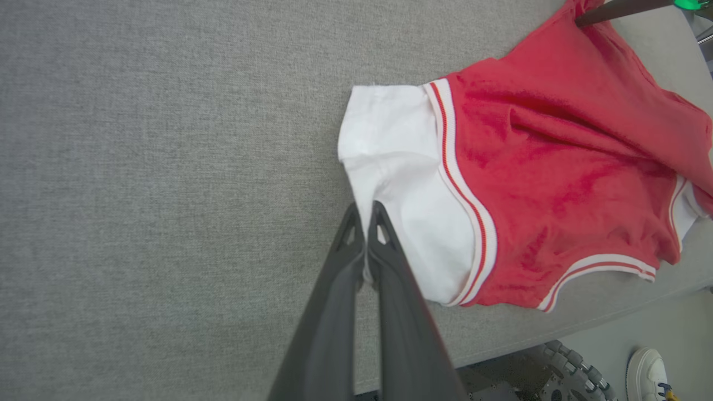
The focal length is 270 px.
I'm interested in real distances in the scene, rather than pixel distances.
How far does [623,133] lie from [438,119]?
174mm

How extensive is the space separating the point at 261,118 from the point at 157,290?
0.105 meters

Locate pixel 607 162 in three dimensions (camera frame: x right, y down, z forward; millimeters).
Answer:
(223, -25, 231)

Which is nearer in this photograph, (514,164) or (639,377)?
(514,164)

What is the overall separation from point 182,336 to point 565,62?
35.8cm

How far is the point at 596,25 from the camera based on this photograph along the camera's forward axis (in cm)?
26.3

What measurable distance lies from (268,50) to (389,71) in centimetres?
7.8

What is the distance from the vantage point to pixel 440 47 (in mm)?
199

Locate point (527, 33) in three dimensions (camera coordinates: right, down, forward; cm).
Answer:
(15.2, -13.9, 23.3)

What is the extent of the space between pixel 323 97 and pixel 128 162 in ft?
0.361

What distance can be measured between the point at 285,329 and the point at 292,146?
10.5 cm

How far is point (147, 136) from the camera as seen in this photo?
5.43 inches

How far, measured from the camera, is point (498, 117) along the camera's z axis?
7.38 inches

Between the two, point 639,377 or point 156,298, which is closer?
point 156,298

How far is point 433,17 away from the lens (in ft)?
0.663

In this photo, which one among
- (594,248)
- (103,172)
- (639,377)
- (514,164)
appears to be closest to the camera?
(103,172)

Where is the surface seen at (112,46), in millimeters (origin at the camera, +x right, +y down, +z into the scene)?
(-129, -77, 138)

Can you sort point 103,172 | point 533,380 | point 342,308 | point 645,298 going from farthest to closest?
point 533,380 > point 645,298 > point 103,172 > point 342,308

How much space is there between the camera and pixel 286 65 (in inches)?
6.42

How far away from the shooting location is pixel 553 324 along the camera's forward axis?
8.59 inches

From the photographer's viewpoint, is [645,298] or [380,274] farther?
[645,298]

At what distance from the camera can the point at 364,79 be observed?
177 mm

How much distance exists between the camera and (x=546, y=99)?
19.2cm
